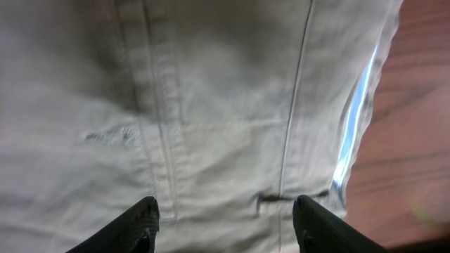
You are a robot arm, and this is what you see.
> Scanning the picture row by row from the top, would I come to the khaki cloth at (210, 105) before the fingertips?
yes
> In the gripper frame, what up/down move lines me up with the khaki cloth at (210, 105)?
up 2.1 cm
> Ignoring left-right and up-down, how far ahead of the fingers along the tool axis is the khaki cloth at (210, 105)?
6.3 cm
